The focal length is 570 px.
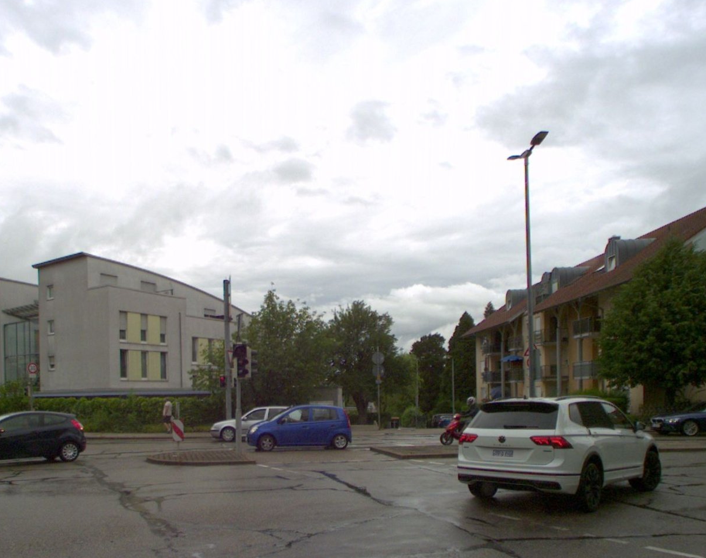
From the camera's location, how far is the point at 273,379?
28.2 meters

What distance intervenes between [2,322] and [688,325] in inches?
1901

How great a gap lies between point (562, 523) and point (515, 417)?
1.58m

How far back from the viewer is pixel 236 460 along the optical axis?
538 inches

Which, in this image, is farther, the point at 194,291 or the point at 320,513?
the point at 194,291

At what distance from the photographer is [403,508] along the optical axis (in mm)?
8373

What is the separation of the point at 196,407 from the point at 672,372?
74.4ft

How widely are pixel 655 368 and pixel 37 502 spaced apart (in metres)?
29.2

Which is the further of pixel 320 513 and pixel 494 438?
pixel 494 438

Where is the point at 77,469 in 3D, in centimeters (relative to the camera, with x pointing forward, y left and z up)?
(1272, 693, -459)

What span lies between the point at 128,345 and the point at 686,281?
33360 mm

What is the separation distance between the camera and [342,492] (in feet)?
31.2

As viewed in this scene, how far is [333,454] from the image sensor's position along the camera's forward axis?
52.7 ft

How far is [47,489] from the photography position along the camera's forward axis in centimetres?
954

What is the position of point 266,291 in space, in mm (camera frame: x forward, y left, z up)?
(28747, 4482, -622)

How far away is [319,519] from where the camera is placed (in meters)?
7.26

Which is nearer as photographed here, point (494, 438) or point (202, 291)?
point (494, 438)

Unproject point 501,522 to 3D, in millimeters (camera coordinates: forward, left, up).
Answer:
(7510, -1933, -3179)

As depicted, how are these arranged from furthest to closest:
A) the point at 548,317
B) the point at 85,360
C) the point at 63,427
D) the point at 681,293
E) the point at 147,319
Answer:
the point at 548,317
the point at 147,319
the point at 85,360
the point at 681,293
the point at 63,427

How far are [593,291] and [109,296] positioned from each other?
104 ft

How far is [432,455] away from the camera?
15.6 metres

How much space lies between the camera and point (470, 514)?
8.00 m

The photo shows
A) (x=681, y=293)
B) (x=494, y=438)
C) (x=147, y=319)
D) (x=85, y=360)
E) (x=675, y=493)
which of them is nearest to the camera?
(x=494, y=438)
